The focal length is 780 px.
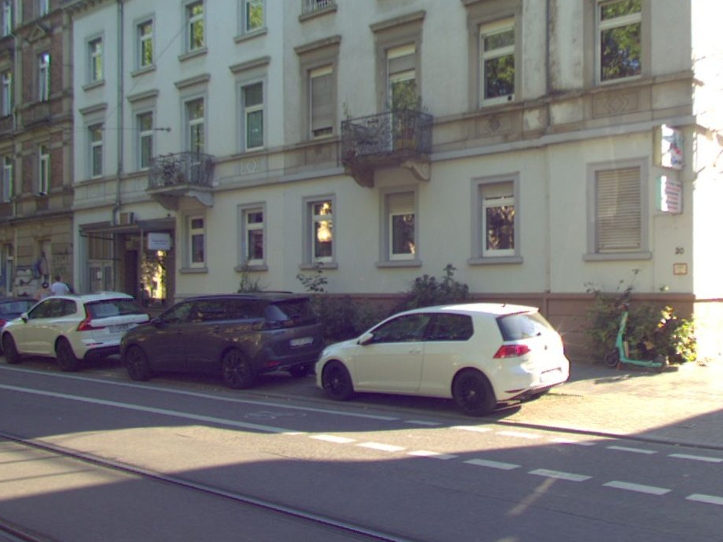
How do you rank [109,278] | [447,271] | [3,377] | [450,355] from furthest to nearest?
1. [109,278]
2. [447,271]
3. [3,377]
4. [450,355]

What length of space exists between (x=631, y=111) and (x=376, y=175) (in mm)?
7015

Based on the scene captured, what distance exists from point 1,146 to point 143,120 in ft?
33.6

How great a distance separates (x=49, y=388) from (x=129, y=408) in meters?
3.61

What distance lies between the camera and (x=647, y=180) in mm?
15249

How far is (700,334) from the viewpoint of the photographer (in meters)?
14.6

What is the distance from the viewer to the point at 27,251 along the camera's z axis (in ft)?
108

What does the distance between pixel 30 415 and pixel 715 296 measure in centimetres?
1242

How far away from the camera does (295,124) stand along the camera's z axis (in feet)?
73.5

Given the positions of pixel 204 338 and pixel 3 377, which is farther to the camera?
pixel 3 377

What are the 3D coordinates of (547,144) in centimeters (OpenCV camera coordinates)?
(405, -268, 1684)

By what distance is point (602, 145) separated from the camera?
1590 cm

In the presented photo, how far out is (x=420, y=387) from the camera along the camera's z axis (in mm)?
11124

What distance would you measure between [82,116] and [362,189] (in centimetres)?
1476

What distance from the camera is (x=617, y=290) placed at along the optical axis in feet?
51.3

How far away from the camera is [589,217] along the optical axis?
634 inches

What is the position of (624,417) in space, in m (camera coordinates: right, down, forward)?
(3.37, 1.83, 9.81)

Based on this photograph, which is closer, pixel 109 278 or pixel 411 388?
pixel 411 388

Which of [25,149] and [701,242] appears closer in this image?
[701,242]

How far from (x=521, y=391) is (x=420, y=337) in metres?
1.69

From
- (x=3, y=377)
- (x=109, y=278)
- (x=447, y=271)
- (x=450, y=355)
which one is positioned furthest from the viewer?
(x=109, y=278)

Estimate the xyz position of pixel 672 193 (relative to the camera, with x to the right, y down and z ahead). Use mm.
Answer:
(5944, -1432, 14631)

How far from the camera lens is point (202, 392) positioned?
13.8 m
